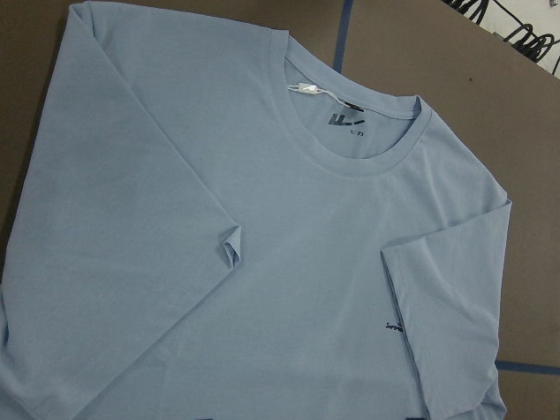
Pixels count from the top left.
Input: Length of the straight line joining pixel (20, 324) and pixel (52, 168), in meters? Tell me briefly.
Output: Approximately 0.100 metres.
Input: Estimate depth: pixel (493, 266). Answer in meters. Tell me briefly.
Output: 0.471 metres, roughly.
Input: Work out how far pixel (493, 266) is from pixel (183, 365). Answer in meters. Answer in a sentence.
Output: They're about 0.363 metres apart.
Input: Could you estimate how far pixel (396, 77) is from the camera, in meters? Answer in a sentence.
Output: That's 0.434 metres.
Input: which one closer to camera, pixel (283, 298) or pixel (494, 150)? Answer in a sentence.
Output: Pretty sure it's pixel (283, 298).
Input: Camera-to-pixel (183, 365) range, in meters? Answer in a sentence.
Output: Pixel (183, 365) sits about 0.296 metres away.
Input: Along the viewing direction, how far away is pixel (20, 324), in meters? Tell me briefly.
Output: 0.250 metres or so.
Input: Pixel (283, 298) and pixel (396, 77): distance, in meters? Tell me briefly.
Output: Straight line: 0.262 metres.
